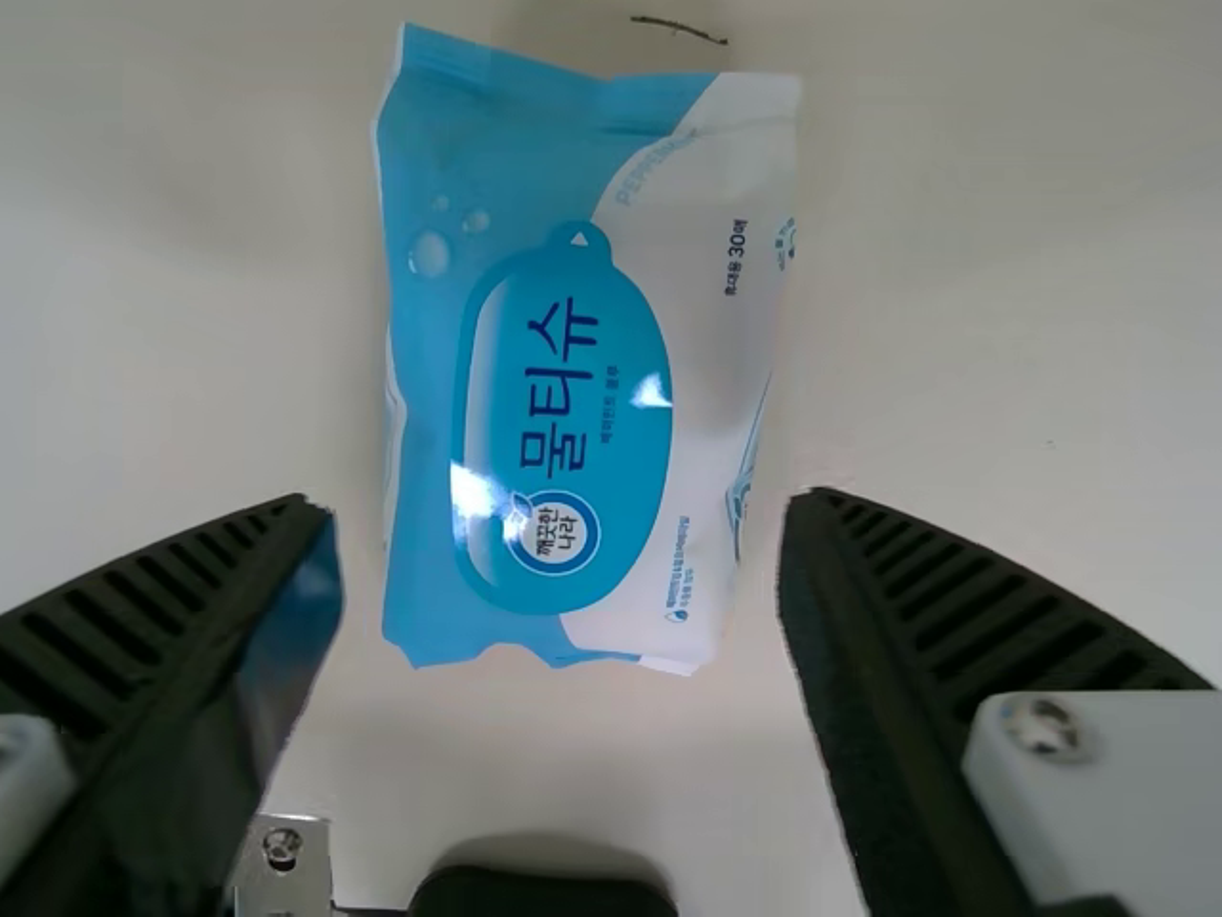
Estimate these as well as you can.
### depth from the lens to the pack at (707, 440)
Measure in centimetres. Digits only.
14.9

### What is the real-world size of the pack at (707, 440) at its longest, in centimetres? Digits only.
12.8

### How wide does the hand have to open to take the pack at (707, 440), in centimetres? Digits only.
7.7

